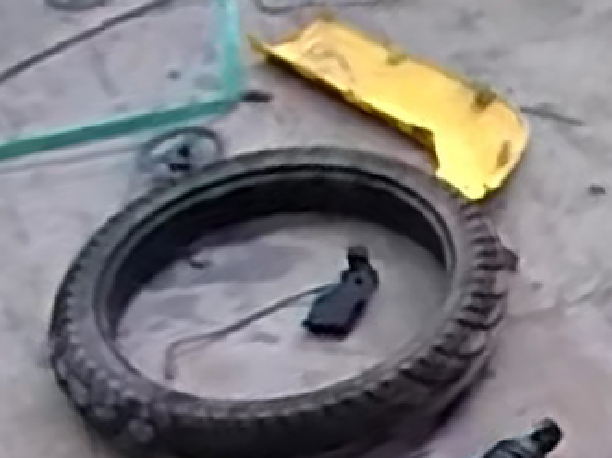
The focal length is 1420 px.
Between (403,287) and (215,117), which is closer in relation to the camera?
(403,287)

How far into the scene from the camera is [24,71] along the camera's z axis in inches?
57.40

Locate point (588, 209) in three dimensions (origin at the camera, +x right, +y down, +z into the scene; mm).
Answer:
(249, -18, 1237)

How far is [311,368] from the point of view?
115.2 centimetres

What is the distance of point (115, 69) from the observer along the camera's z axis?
1.439 m

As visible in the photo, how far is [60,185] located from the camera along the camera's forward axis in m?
1.307

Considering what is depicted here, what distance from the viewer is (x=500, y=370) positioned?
110.5 cm

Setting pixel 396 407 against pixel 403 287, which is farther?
pixel 403 287

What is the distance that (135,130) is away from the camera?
52.97 inches

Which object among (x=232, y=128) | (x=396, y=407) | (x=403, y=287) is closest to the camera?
(x=396, y=407)

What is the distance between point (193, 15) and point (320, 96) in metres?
0.184

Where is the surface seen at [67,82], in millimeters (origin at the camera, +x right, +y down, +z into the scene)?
(-235, -147, 1474)

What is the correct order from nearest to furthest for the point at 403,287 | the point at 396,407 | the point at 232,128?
the point at 396,407 < the point at 403,287 < the point at 232,128

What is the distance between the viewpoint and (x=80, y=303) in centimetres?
114.3

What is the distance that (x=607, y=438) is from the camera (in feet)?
3.431

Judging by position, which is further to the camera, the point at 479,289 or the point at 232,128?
the point at 232,128

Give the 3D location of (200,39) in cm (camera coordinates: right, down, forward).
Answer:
(-10.1, -18.6, 142.6)

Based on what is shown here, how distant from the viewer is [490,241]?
1169mm

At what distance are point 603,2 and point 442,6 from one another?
16.8 centimetres

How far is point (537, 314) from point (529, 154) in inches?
7.03

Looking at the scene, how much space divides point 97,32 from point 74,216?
0.269 metres

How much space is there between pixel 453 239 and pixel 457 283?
0.204 ft

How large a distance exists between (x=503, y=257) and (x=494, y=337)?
92mm
